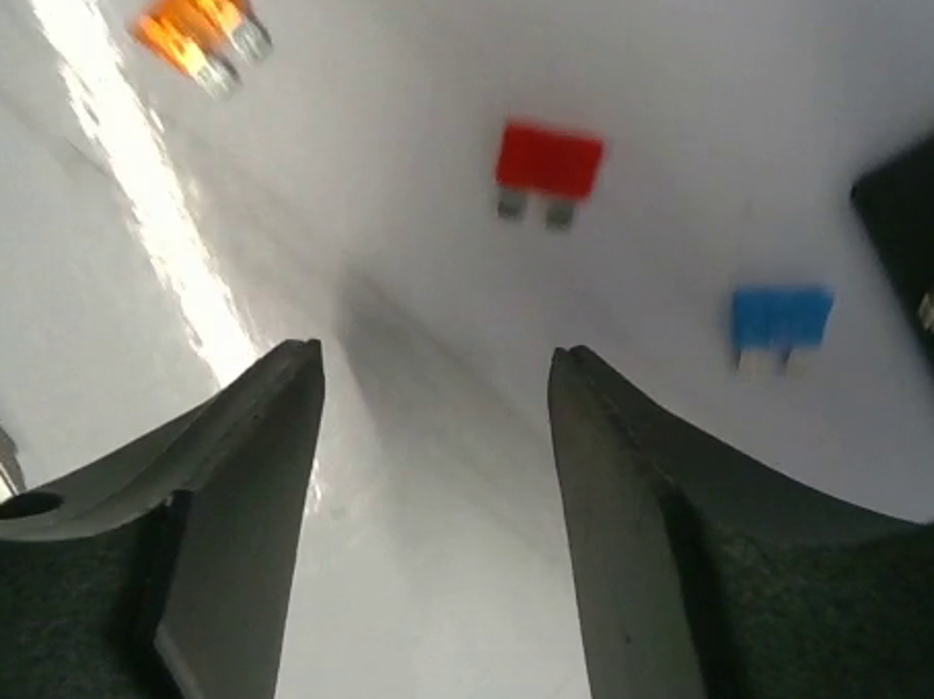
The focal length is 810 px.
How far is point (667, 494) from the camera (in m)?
0.078
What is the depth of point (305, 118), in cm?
15.3
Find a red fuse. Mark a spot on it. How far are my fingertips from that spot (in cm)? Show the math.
Where the fingertips would meet: pixel (419, 360), depth ≈ 14.9 cm
Red fuse: pixel (552, 163), depth ≈ 15.3 cm
Forward = object depth - fingertip depth = 15.3 - 14.9 = 0.4 cm
Right of the fingertips ≈ 2.5 cm
Down from the fingertips ≈ -3.7 cm
Straight-line distance = √(forward² + right² + down²) = √(0.4² + 2.5² + (-3.7)²) = 4.5 cm
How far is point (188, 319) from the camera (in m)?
0.165
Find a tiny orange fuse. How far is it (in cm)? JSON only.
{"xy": [200, 25], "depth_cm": 14.7}
